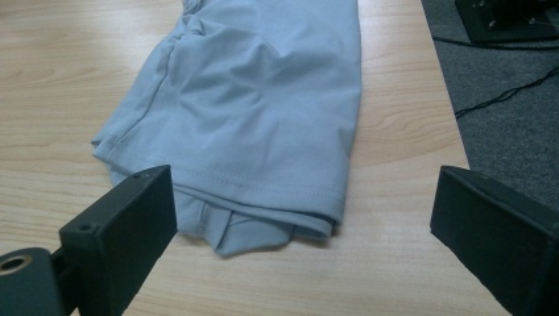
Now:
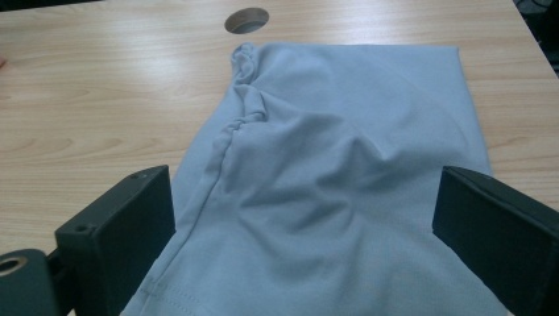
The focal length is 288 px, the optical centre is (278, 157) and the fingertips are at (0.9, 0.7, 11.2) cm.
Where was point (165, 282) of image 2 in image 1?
[126, 141]
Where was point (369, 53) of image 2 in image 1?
out of view
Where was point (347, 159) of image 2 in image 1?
[255, 58]
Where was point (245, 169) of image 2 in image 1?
[183, 65]
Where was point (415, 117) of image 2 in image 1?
[309, 34]
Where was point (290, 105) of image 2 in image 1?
[218, 24]
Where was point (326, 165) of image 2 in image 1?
[240, 60]
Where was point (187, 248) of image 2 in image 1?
[143, 122]
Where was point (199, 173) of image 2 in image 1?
[153, 73]
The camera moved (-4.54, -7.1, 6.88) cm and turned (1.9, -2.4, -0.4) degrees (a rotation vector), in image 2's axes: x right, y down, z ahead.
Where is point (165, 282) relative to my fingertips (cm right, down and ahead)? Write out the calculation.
Match in image 1: (126, 141)
Lens distortion: small
Corrected for the turn = (126, 141) rotated by (-1.9, 2.4, 0.4) degrees = (141, 150)
Disparity in y = 150 - 282 = -132 px
Pixels from centre = 150 - 157 = -7 px
Depth = (focal length * move down - pixels from centre * move ahead) / disparity = (288 * (-7.1) - (-7) * 6.88) / (-132) = (-2044.8 - (-48.16)) / (-132) = -1996.64 / (-132) = 15.1 cm
Right of the camera = (x - centre x) * depth / focal length = (165 - 278) * 15.1 / 288 = -5.9 cm
Down from the camera = (y - centre y) * depth / focal length = (282 - 157) * 15.1 / 288 = 6.6 cm
Offset = (right, down, depth) - fingertips = (-5.9, 6.6, 15.1) - (0.9, 0.7, 11.2) = (-6.8, 5.9, 3.9) cm
Would the fingertips close on that exact spot? no
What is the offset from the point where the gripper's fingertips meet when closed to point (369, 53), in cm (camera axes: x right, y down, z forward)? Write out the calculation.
Match in image 1: out of view, so can't triangulate
Estimated depth ≈ 21.7 cm
Right of the camera = (x - centre x) * depth / focal length = (369 - 278) * 21.7 / 288 = 6.9 cm
Down from the camera = (y - centre y) * depth / focal length = (53 - 157) * 21.7 / 288 = -7.8 cm
Offset = (right, down, depth) - fingertips = (6.9, -7.8, 21.7) - (0.9, 0.7, 11.2) = (6.0, -8.5, 10.5) cm
Would the fingertips close on that exact spot? no
